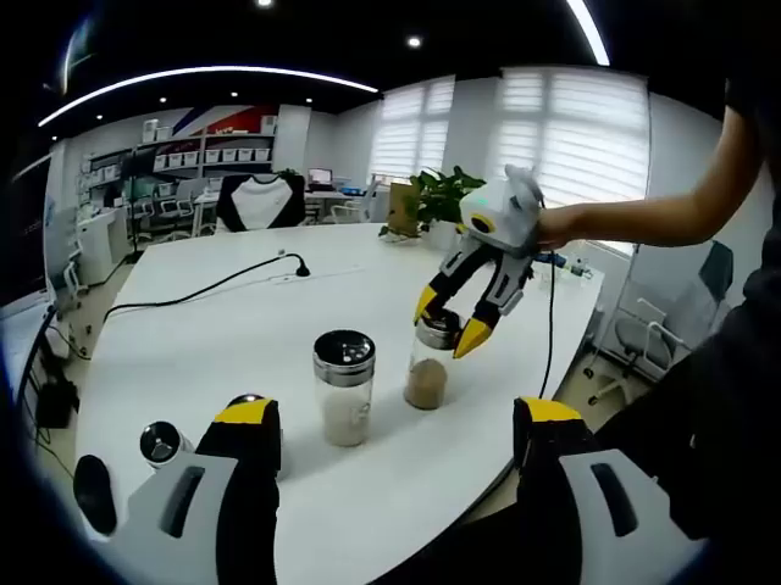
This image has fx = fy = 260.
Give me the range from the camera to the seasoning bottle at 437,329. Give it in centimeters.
26.6 cm.

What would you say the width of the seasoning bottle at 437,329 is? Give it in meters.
0.047 m.

